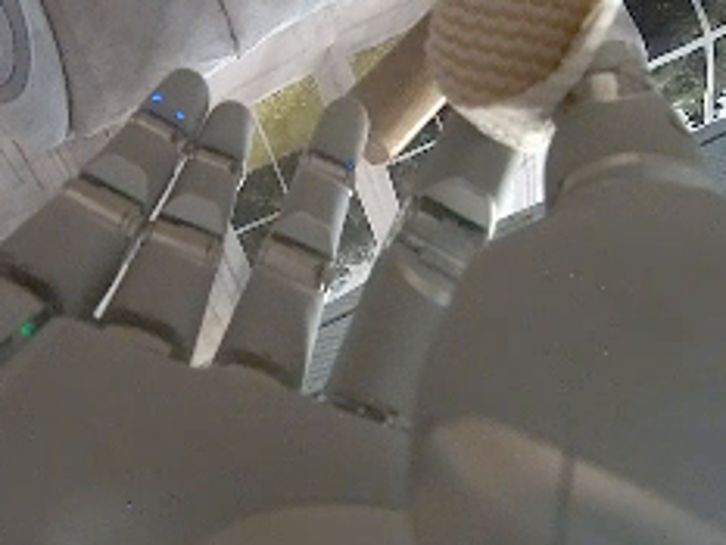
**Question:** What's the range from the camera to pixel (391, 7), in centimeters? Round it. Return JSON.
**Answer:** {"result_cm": 75}

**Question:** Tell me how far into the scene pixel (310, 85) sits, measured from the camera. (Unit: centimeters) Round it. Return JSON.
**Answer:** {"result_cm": 77}

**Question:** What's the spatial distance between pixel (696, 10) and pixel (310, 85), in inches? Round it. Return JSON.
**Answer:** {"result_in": 19}

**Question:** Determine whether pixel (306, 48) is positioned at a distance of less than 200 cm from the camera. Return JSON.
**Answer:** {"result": true}

